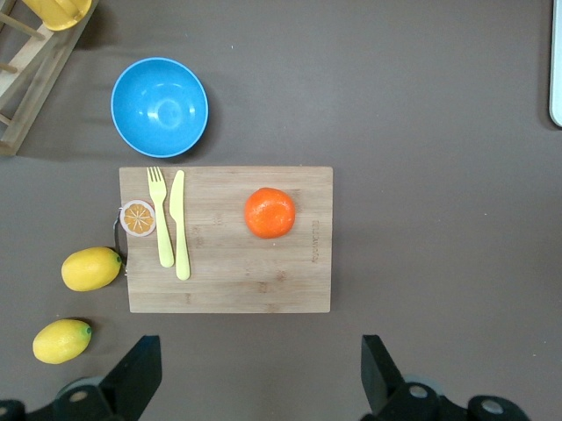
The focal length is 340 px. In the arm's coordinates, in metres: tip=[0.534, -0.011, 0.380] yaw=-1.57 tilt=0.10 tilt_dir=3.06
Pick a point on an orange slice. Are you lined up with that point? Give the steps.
Orange slice: pixel (137, 217)
Where the gripper would land: (278, 217)
Error right in the picture: about -0.220 m
Error up in the picture: about -0.006 m
Picture right, in the arm's axes = (cos(yaw), sin(yaw)) = (cos(-1.57), sin(-1.57)) = (0.001, -1.000)
Picture up, in the arm's axes = (-sin(yaw), cos(yaw)) = (1.000, 0.001)
Move = error right * picture right + error up * picture up = -0.220 * (0.001, -1.000) + (-0.006) * (1.000, 0.001) = (-0.006, 0.220) m
Goal = tip + move = (0.534, -0.011) + (-0.006, 0.220) = (0.528, 0.209) m
Distance to move = sqrt((-0.006)^2 + 0.220^2) = 0.220 m
Lined up (within 0.02 m)? 0.220 >= 0.02, so no
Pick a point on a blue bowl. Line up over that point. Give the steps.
Blue bowl: pixel (159, 98)
Where the gripper would land: (278, 217)
Error right in the picture: about -0.175 m
Error up in the picture: about 0.171 m
Picture right, in the arm's axes = (cos(yaw), sin(yaw)) = (cos(-1.57), sin(-1.57)) = (0.001, -1.000)
Picture up, in the arm's axes = (-sin(yaw), cos(yaw)) = (1.000, 0.001)
Move = error right * picture right + error up * picture up = -0.175 * (0.001, -1.000) + 0.171 * (1.000, 0.001) = (0.171, 0.175) m
Goal = tip + move = (0.534, -0.011) + (0.171, 0.175) = (0.705, 0.164) m
Distance to move = sqrt(0.171^2 + 0.175^2) = 0.245 m
Lined up before the move (within 0.02 m)? 0.245 >= 0.02, so no
